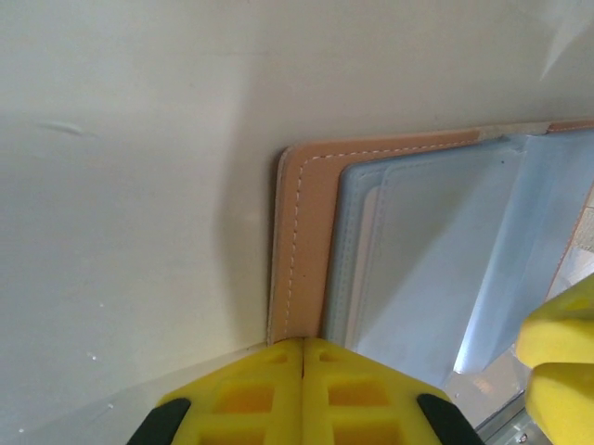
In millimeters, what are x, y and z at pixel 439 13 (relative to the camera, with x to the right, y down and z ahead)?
(30, -45, 77)

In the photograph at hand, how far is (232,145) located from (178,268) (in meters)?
0.024

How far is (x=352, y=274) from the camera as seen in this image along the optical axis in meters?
0.085

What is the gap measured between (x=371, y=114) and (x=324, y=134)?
13 millimetres

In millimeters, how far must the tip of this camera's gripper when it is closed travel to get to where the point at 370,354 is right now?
23

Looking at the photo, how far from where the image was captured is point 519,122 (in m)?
0.113

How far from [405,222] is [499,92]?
4.8 cm

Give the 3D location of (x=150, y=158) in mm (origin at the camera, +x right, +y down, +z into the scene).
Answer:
(-23, -10, 56)

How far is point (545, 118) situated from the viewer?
0.121m

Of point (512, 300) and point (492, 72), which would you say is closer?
point (492, 72)

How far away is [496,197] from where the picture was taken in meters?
0.114

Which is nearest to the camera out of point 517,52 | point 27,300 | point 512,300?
point 27,300

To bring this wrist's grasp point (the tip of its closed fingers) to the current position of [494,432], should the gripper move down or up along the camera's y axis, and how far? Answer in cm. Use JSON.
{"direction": "down", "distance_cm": 11.5}

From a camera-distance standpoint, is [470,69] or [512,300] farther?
[512,300]

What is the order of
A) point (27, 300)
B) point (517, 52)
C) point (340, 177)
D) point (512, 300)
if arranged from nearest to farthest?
1. point (27, 300)
2. point (340, 177)
3. point (517, 52)
4. point (512, 300)

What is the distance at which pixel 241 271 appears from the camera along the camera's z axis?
2.95 inches

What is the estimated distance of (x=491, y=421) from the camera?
24.3 cm

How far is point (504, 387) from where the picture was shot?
0.229 m

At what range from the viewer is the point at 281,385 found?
0.069 meters

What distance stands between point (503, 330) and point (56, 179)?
164 mm

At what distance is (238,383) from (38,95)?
58 millimetres

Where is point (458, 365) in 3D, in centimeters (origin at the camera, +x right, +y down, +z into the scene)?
(6.7, 6.0, 15.0)

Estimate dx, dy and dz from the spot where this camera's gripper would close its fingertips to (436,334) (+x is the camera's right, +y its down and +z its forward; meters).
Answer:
(0.047, 0.004, 0.033)

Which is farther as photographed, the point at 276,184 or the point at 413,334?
the point at 413,334

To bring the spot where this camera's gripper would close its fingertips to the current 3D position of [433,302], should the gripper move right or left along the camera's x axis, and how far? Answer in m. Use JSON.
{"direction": "right", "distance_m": 0.042}

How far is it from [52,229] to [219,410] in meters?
0.040

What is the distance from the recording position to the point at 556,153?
4.90 inches
